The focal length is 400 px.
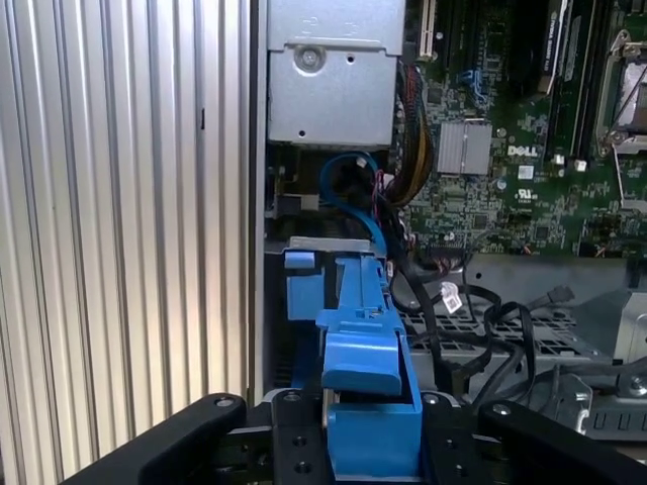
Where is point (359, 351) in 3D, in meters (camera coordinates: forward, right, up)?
(0.107, 0.009, -0.028)

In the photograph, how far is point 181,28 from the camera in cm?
34.9

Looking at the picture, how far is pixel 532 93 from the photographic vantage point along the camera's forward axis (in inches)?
11.15

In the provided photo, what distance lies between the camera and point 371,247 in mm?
234

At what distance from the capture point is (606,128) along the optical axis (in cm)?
34.1

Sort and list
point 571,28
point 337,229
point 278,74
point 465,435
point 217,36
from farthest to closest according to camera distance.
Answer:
point 217,36
point 571,28
point 337,229
point 278,74
point 465,435

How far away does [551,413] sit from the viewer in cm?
25.9

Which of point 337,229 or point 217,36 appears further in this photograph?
point 217,36

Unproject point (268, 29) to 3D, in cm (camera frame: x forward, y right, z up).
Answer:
(19.1, -2.7, 10.5)

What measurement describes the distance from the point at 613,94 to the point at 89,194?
474mm

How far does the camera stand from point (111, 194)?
1.222 ft

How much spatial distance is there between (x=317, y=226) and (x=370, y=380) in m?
0.160

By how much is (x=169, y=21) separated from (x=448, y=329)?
0.361 meters

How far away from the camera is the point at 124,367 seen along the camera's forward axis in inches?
16.08

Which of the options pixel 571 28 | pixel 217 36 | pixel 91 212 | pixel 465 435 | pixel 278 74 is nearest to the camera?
pixel 465 435

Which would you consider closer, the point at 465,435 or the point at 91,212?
the point at 465,435

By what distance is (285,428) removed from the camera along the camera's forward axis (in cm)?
9.6

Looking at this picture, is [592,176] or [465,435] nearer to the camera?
[465,435]

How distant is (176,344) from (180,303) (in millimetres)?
44

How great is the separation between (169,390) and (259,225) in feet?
0.957

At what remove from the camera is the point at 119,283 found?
1.281ft

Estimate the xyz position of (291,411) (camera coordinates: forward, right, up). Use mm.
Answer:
(104, -9, -43)

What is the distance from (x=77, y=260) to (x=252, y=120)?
0.941 ft
